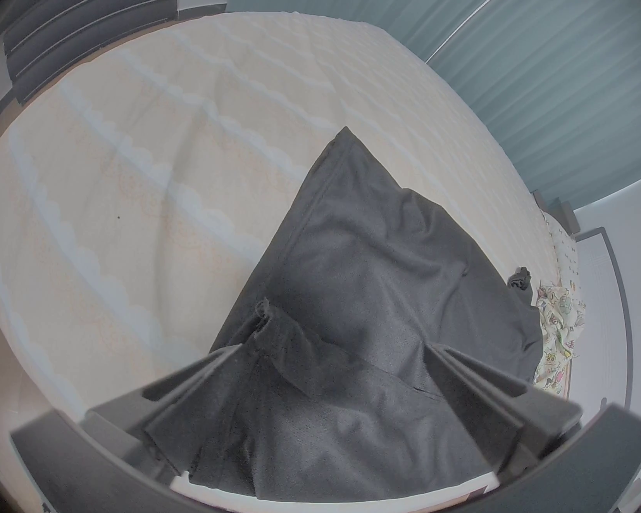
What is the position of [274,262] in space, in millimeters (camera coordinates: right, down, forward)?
(-30, 4, 130)

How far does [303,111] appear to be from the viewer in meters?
0.193

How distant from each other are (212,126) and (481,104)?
5.334 ft

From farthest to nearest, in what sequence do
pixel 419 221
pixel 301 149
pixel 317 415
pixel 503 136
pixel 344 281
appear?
pixel 503 136, pixel 419 221, pixel 301 149, pixel 344 281, pixel 317 415

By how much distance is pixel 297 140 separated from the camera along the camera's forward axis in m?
0.175

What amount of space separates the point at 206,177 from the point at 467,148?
22.98 inches

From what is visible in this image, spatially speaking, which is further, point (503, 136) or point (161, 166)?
point (503, 136)

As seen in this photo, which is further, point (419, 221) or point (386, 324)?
point (419, 221)

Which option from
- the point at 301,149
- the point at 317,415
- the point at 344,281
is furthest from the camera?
the point at 301,149

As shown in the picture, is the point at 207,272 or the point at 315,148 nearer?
the point at 207,272

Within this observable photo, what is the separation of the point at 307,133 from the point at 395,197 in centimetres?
11.0

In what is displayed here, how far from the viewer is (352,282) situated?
147mm

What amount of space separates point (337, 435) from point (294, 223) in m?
0.147

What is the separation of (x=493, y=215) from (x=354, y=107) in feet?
1.205

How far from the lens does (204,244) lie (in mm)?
120

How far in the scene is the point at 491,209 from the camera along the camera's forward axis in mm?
347

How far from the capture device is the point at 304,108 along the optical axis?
0.641 ft

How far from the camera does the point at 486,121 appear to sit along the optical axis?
0.937 meters

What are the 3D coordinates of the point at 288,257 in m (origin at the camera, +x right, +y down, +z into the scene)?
(-0.021, 0.001, 0.134)

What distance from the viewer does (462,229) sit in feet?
0.697

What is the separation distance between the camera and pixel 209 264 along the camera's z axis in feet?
0.388

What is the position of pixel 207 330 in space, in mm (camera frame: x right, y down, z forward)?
(-68, 44, 108)

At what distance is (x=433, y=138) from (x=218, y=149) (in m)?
0.372
